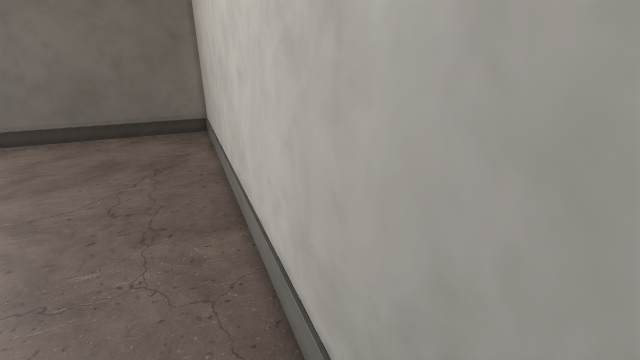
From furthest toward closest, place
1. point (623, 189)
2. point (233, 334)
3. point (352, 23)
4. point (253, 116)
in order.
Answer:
point (253, 116) > point (233, 334) > point (352, 23) > point (623, 189)

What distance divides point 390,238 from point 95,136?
2.488 metres

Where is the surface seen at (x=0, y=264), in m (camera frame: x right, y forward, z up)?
(-0.890, 0.865, -0.235)

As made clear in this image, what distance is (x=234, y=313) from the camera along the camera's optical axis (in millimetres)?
699

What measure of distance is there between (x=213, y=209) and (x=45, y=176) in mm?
987

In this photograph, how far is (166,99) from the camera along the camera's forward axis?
2246mm

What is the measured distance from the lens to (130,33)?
2.035 m

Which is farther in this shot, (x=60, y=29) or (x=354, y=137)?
(x=60, y=29)

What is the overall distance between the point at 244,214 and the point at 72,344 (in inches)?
22.39

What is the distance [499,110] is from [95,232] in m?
1.214

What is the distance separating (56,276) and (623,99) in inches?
43.56

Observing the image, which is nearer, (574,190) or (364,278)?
(574,190)

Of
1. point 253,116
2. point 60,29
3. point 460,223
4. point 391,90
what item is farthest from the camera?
point 60,29

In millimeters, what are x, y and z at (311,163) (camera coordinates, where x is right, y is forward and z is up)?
(-12, 436, 23)

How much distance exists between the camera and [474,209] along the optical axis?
188 mm

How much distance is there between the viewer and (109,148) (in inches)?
77.10

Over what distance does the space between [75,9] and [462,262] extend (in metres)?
2.558

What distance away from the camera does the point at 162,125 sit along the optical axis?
7.489 feet

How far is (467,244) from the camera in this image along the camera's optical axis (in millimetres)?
198

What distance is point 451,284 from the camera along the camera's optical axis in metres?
0.216

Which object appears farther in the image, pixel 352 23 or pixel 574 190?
pixel 352 23

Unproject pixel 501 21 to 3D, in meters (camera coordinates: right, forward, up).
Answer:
(0.091, 0.156, 0.080)

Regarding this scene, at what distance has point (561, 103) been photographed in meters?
0.137
